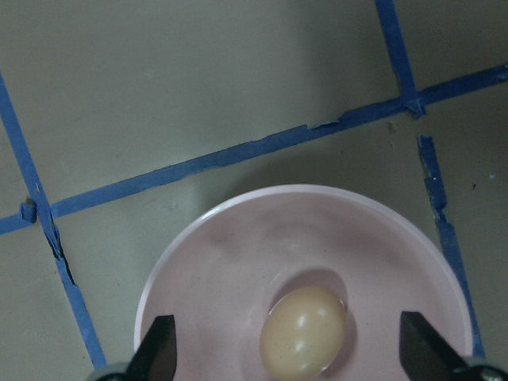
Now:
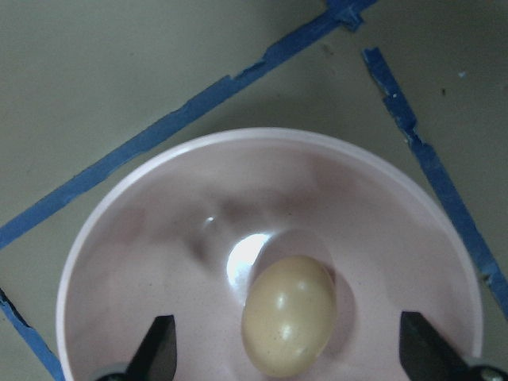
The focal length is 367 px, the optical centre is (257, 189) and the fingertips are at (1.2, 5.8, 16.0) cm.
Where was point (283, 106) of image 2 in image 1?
[343, 162]
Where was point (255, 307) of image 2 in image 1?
[279, 318]
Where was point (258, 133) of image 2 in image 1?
[325, 190]
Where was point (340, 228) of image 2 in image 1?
[363, 275]
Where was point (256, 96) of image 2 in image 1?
[324, 148]
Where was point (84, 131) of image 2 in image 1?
[174, 136]
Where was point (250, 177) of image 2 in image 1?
[305, 215]
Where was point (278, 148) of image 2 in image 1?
[337, 203]
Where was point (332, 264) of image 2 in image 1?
[347, 302]
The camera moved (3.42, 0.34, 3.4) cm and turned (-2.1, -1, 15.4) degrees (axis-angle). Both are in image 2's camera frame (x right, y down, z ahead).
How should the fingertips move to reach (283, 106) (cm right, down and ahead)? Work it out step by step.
In image 1: (343, 162)
Lens distortion: small
Corrected for the turn = (343, 162) rotated by (2.1, 1, -15.4) degrees = (338, 126)
Disparity in x = 338 - 283 = 55 px
Pixels from centre = 338 - 257 = 81 px
Depth = (focal length * move right - pixels from centre * move ahead) / disparity = (367 * 3.42 - 81 * 3.4) / 55 = (1255.14 - 275.4) / 55 = 979.74 / 55 = 17.8 cm
Right of the camera = (x - centre x) * depth / focal length = (283 - 257) * 17.8 / 367 = 1.3 cm
Down from the camera = (y - centre y) * depth / focal length = (106 - 189) * 17.8 / 367 = -4.0 cm
From the fingertips = (right, down, depth) - fingertips = (1.3, -4.0, 17.8) - (1.2, 5.8, 16.0) = (0.1, -9.8, 1.8) cm
Between the fingers? no
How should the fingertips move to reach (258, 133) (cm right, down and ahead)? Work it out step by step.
In image 1: (325, 190)
Lens distortion: small
Corrected for the turn = (325, 190) rotated by (2.1, 1, -15.4) degrees = (328, 158)
Disparity in x = 328 - 258 = 70 px
Pixels from centre = 328 - 257 = 71 px
Depth = (focal length * move right - pixels from centre * move ahead) / disparity = (367 * 3.42 - 71 * 3.4) / 70 = (1255.14 - 241.4) / 70 = 1013.74 / 70 = 14.5 cm
Right of the camera = (x - centre x) * depth / focal length = (258 - 257) * 14.5 / 367 = 0.0 cm
Down from the camera = (y - centre y) * depth / focal length = (133 - 189) * 14.5 / 367 = -2.2 cm
From the fingertips = (right, down, depth) - fingertips = (0.0, -2.2, 14.5) - (1.2, 5.8, 16.0) = (-1.2, -8.0, -1.5) cm
Between the fingers? no
